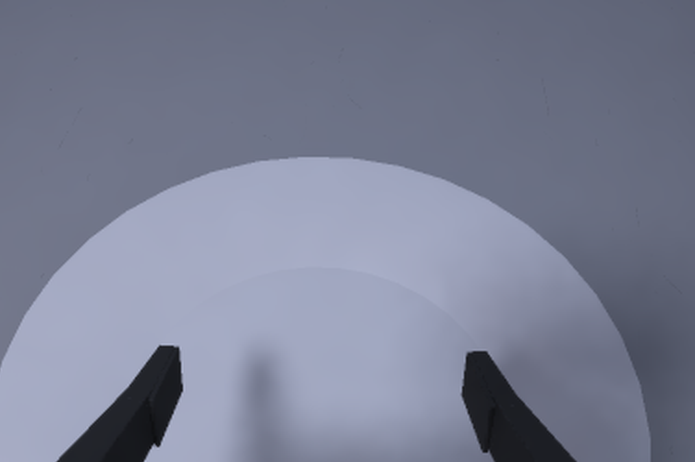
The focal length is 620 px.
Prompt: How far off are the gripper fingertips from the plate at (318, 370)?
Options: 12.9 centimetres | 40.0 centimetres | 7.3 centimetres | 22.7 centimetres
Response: 7.3 centimetres

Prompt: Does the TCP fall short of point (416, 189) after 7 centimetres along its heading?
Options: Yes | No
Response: Yes

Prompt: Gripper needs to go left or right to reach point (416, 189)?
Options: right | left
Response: right

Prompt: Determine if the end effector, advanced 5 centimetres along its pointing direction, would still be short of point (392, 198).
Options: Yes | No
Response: Yes

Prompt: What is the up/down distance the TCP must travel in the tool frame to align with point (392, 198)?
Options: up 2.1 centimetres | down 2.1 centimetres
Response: up 2.1 centimetres

